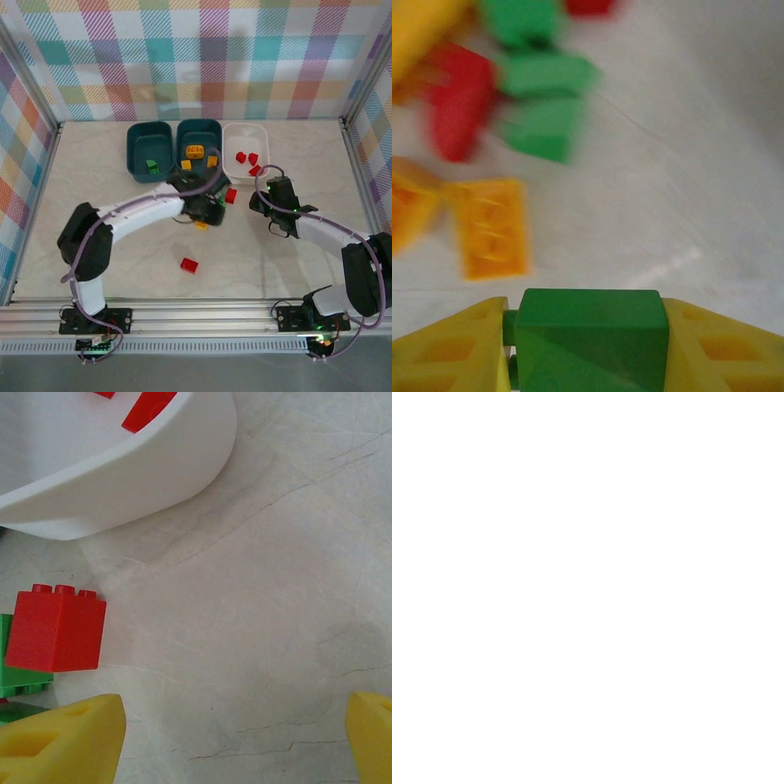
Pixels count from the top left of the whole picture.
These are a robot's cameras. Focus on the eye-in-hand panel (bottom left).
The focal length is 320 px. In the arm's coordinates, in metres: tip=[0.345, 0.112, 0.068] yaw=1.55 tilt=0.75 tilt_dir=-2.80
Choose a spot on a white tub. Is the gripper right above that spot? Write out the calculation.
White tub: pixel (136, 474)
Where the gripper would land: (273, 693)
Gap right in the image ~ -0.043 m
Gap up in the image ~ 0.089 m
Image right, in the arm's axes = (cos(yaw), sin(yaw)) = (cos(1.55), sin(1.55)) = (0.021, 1.000)
Image up, in the arm's axes = (-sin(yaw), cos(yaw)) = (-1.000, 0.021)
Move = gap right * image right + gap up * image up = -0.043 * (0.021, 1.000) + 0.089 * (-1.000, 0.021) = (-0.090, -0.041) m
New position = tip + move = (0.345, 0.112) + (-0.090, -0.041) = (0.255, 0.071) m
Length of the move = sqrt((-0.090)**2 + (-0.041)**2) = 0.099 m
Lined up (within 0.02 m)? 0.099 >= 0.02, so no
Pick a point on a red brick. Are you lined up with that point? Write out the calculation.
Red brick: pixel (56, 628)
Where the gripper would land: (273, 693)
Gap right in the image ~ -0.098 m
Gap up in the image ~ 0.030 m
Image right, in the arm's axes = (cos(yaw), sin(yaw)) = (cos(1.55), sin(1.55)) = (0.021, 1.000)
Image up, in the arm's axes = (-sin(yaw), cos(yaw)) = (-1.000, 0.021)
Move = gap right * image right + gap up * image up = -0.098 * (0.021, 1.000) + 0.030 * (-1.000, 0.021) = (-0.032, -0.097) m
New position = tip + move = (0.345, 0.112) + (-0.032, -0.097) = (0.313, 0.015) m
Length of the move = sqrt((-0.032)**2 + (-0.097)**2) = 0.102 m
Lined up (within 0.02 m)? 0.102 >= 0.02, so no
